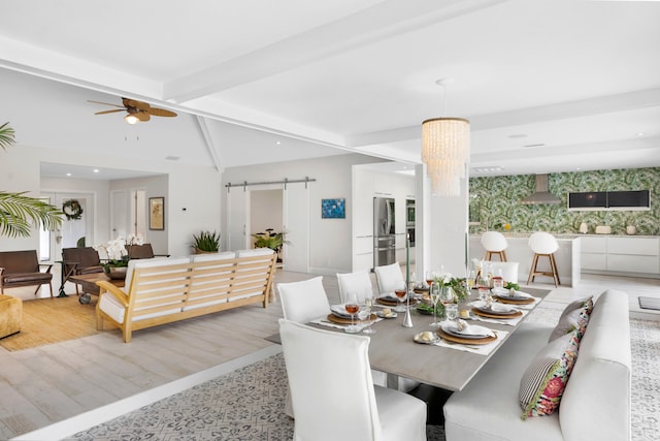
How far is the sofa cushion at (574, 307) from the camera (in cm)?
288.7
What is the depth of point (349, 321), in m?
2.54
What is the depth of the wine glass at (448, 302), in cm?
257.4
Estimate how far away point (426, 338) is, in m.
2.19
